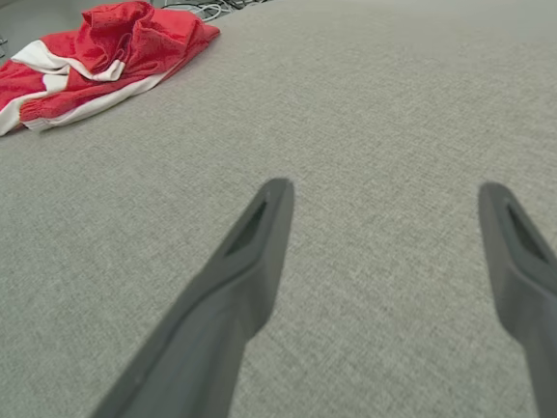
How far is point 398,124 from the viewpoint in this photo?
0.878 ft

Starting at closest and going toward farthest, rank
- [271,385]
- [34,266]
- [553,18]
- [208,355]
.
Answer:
[208,355], [271,385], [34,266], [553,18]

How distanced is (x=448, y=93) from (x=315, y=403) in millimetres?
203

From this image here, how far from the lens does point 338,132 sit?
0.914 feet

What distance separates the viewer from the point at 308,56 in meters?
0.383

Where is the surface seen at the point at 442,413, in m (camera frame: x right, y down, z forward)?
(0.051, 0.065, 0.146)

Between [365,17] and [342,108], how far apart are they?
190mm

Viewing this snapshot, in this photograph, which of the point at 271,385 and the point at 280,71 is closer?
the point at 271,385

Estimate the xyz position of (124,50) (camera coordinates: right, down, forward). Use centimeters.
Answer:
(-12.1, -12.7, 40.0)

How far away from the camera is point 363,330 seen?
0.581 ft

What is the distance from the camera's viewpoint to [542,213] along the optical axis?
0.185m

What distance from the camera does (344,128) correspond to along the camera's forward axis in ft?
0.919

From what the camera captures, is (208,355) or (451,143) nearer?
(208,355)

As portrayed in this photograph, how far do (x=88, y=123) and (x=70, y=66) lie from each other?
0.047m

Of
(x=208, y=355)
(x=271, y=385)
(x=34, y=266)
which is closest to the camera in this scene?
(x=208, y=355)

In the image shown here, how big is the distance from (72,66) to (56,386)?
268mm

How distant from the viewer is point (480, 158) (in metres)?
0.224

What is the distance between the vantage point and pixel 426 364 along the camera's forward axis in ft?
0.522

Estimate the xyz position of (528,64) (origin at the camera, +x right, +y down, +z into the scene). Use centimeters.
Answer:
(16.9, -10.0, 29.1)

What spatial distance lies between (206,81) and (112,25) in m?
0.081

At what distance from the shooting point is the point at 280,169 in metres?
0.268

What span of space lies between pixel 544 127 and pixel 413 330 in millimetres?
140

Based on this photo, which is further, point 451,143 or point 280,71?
point 280,71
